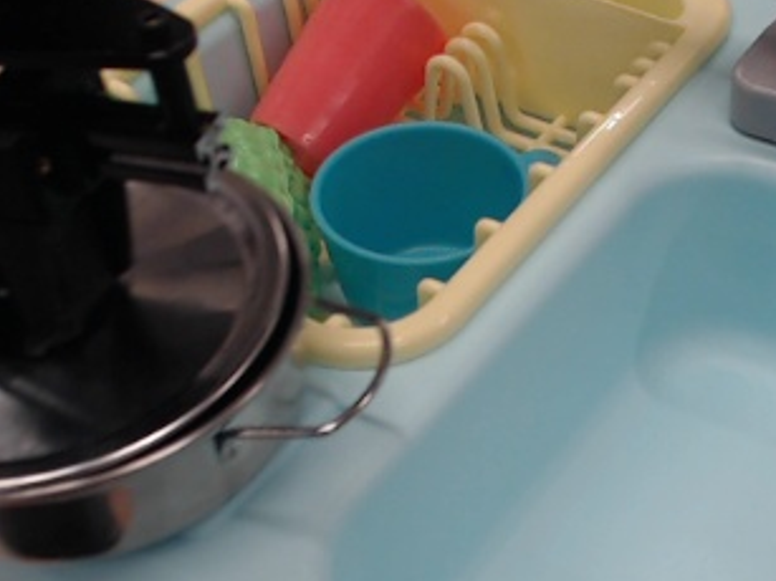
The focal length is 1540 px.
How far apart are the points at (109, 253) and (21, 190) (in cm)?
4.1
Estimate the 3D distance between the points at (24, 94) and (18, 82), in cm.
0.3
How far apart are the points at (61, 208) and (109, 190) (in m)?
0.023
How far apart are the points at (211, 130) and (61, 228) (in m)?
0.033
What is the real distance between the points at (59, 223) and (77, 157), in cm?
1.2
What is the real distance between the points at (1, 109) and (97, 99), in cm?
1.6
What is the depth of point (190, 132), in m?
0.260
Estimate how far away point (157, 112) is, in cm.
25.8
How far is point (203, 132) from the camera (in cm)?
26.2
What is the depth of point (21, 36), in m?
0.251
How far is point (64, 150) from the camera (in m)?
0.268
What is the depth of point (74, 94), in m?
0.269
